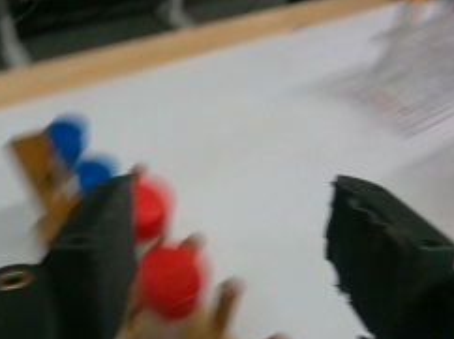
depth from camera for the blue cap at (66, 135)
17.5 cm
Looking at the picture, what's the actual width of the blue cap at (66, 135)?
1.5 cm
